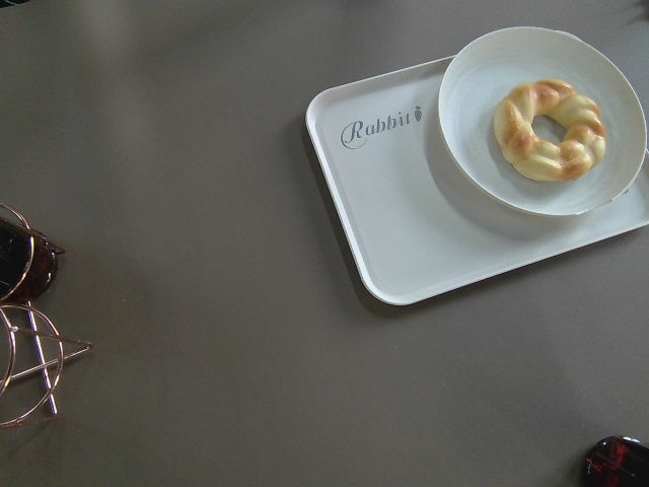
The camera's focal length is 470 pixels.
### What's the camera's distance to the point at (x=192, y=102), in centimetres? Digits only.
46.2

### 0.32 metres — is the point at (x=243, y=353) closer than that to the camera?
no

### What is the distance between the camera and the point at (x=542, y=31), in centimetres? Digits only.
46.8

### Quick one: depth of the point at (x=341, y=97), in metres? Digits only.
0.465

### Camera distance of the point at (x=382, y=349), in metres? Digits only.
0.401

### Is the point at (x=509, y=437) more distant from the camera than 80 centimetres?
no

